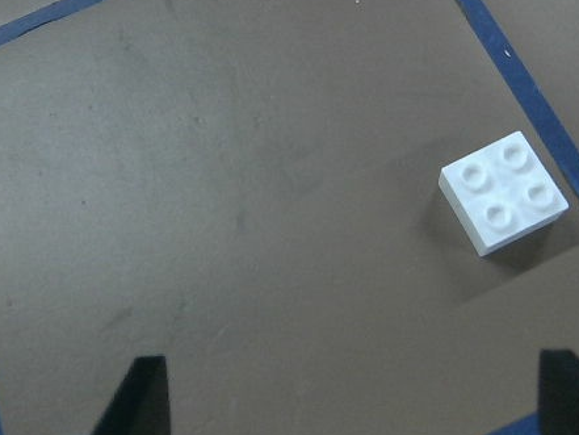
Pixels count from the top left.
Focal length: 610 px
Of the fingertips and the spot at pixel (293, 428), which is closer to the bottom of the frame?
the spot at pixel (293, 428)

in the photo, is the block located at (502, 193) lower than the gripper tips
no

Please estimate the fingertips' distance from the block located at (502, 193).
about 86 mm

